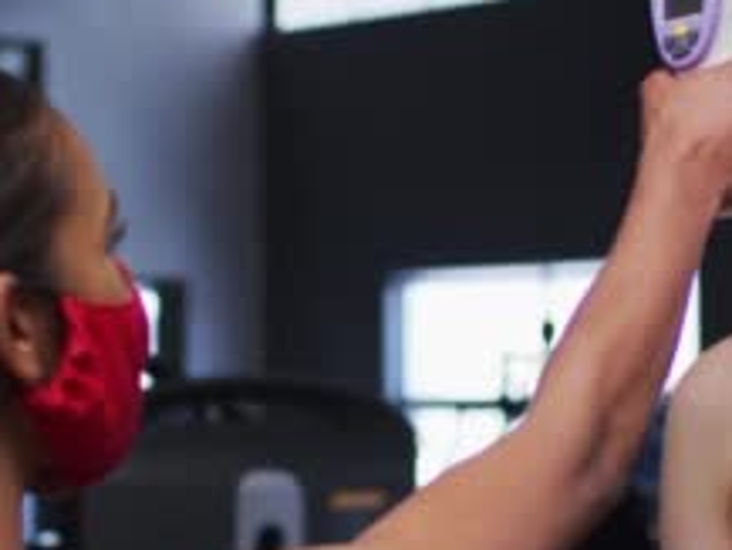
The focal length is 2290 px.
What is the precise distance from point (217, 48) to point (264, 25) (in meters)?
0.32

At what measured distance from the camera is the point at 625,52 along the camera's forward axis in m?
9.01

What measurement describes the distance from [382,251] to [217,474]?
828 cm

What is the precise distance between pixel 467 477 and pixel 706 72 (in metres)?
0.30

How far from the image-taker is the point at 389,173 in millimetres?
10896

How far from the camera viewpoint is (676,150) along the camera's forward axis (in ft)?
3.98

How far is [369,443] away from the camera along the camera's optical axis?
2800mm

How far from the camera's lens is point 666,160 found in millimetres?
1209

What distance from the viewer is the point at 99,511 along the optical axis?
101 inches

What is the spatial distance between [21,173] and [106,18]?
10.3m

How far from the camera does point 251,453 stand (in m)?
2.67

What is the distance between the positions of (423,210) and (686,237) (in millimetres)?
9514

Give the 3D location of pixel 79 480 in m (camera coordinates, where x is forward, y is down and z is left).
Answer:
(1.18, 0.11, 0.15)

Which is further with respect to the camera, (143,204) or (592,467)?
(143,204)

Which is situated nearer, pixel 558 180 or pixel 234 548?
pixel 234 548

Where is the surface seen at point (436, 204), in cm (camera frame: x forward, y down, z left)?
(1059, -33, -33)

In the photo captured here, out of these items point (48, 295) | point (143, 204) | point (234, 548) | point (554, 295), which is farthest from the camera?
point (143, 204)

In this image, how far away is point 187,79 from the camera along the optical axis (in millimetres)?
11466

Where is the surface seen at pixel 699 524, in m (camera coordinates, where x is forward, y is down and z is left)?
(1.54, 0.17, -0.23)

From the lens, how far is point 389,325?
10.8m

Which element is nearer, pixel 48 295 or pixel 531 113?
pixel 48 295

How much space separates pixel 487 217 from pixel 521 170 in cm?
33

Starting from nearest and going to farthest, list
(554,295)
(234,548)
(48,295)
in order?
(48,295), (234,548), (554,295)
